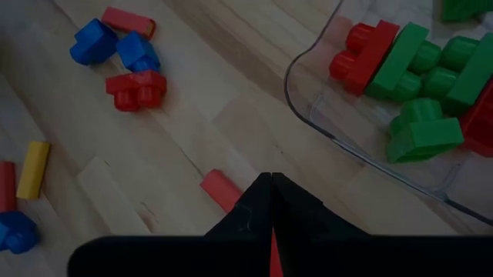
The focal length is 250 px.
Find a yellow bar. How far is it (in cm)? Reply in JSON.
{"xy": [35, 161], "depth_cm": 33.0}
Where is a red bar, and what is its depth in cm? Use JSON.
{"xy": [8, 166], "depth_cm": 34.7}
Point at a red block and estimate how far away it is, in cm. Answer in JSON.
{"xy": [355, 64], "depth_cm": 22.8}
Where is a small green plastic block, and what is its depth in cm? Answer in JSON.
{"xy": [413, 57], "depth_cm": 21.8}
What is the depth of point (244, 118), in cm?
28.4
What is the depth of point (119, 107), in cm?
29.8
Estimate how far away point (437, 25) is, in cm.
24.9
